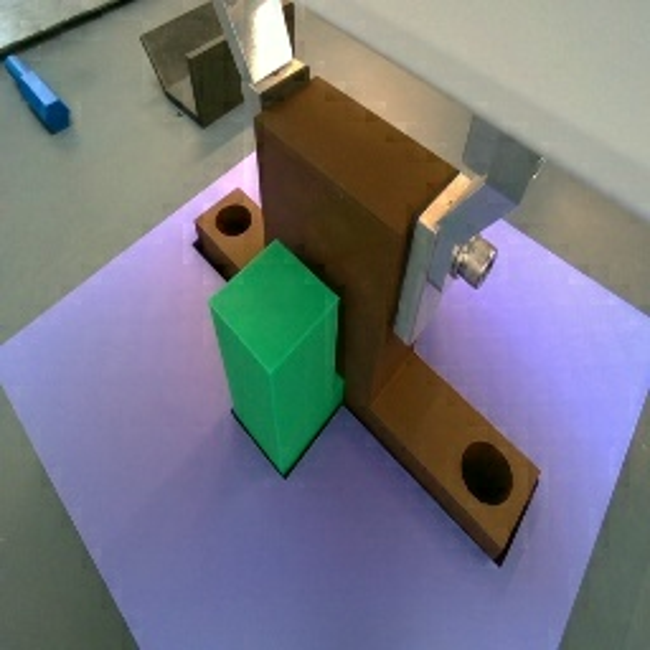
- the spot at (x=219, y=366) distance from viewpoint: 18.1 centimetres
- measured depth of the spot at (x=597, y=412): 17.1 centimetres
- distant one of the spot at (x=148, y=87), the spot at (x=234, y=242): The spot at (x=148, y=87)
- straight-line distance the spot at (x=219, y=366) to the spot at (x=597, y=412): 16.7 centimetres
